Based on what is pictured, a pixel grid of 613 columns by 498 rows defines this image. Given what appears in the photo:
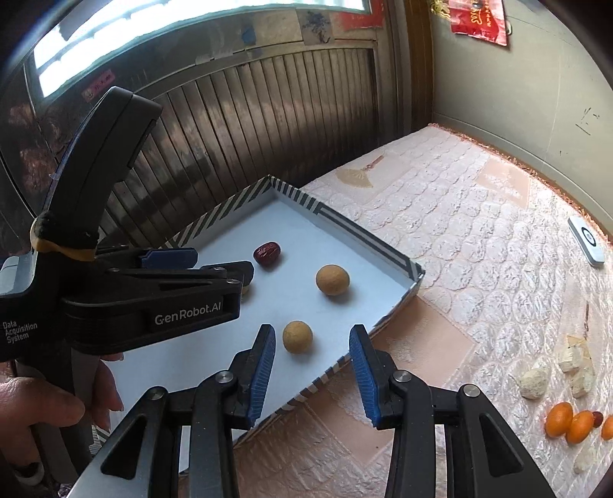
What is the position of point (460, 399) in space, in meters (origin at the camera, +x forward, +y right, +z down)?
(0.061, 0.053, 0.045)

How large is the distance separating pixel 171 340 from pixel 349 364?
176mm

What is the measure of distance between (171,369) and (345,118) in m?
0.543

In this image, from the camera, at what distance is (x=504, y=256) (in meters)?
0.199

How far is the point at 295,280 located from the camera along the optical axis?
22.4 cm

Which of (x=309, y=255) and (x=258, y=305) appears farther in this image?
(x=309, y=255)

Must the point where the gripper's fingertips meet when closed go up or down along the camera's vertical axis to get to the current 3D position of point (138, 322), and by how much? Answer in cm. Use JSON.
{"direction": "up", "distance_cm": 1.9}

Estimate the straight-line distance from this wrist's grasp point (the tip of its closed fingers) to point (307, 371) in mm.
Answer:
59

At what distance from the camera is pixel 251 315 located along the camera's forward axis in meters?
0.210

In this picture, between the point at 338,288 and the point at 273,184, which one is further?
the point at 273,184

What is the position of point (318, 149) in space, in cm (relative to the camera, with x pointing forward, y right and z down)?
(44.9, 2.3, -25.7)

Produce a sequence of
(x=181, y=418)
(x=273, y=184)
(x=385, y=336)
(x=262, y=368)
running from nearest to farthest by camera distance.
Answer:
(x=181, y=418) → (x=262, y=368) → (x=385, y=336) → (x=273, y=184)

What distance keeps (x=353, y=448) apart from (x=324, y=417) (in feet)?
0.108

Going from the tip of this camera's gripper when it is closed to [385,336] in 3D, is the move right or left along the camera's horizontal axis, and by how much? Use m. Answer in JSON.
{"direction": "right", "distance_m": 0.061}

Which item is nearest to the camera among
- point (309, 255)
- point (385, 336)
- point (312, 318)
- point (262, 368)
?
point (262, 368)

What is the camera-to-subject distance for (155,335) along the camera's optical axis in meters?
0.072

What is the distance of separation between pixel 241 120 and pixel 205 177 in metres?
0.108

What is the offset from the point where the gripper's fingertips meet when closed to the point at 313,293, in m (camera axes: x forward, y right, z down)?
(0.084, 0.004, -0.017)

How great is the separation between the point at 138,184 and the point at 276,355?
29.8cm

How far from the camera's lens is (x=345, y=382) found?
164 millimetres

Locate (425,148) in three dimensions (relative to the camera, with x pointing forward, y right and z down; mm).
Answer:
(359, 221, -232)

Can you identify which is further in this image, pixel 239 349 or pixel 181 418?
pixel 239 349

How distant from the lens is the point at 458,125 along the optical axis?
0.492 m

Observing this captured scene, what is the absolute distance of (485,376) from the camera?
5.46 inches

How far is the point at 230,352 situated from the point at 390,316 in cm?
13.5

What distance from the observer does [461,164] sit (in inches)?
12.34

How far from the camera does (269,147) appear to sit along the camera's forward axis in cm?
37.3
